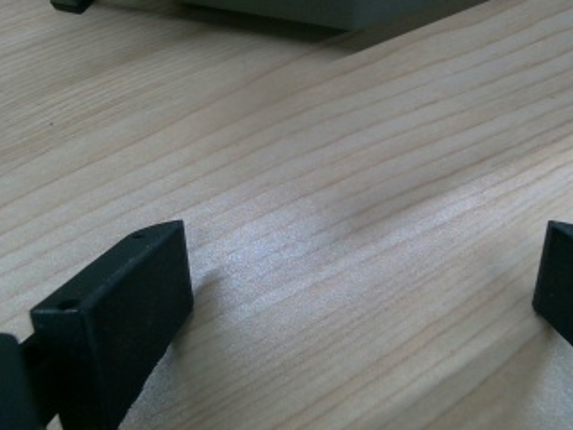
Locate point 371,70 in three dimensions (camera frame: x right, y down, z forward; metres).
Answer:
(0.029, -0.049, 0.131)

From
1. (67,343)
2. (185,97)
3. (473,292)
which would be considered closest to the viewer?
(67,343)

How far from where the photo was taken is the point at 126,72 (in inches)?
5.42

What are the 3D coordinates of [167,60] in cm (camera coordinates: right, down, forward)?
(-4.1, -5.4, 13.9)

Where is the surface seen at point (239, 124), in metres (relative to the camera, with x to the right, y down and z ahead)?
(-0.014, -0.028, 0.122)

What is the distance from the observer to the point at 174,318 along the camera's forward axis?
79mm

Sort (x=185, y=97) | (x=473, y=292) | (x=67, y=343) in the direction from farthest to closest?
1. (x=185, y=97)
2. (x=473, y=292)
3. (x=67, y=343)

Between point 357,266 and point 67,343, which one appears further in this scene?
point 357,266

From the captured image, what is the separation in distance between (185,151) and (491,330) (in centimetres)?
9.6

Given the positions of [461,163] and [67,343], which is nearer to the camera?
[67,343]

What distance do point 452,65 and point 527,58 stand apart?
0.090 feet

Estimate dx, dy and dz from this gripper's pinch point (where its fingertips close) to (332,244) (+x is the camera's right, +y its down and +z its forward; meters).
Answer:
(-0.008, 0.000, -0.012)

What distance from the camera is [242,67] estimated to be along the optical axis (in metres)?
0.134

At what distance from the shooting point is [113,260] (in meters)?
0.070

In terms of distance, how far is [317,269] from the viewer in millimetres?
97

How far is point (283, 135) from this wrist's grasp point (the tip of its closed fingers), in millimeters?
38

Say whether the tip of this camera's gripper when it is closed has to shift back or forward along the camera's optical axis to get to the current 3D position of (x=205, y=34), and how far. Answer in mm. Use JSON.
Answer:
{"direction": "forward", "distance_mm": 33}

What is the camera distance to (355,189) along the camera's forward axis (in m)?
0.107

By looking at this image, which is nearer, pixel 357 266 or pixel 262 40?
pixel 357 266

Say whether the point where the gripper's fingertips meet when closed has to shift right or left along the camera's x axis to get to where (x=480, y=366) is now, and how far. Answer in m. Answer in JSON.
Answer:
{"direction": "right", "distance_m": 0.023}

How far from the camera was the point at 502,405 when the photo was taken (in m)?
0.078

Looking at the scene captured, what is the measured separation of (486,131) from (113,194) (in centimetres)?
11.1

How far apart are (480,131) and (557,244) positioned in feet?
0.166

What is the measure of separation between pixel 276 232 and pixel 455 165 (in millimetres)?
55

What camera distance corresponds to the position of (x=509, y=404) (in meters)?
0.078

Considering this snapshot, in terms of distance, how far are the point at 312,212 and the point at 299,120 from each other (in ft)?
0.105

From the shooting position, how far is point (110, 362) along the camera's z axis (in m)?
0.062
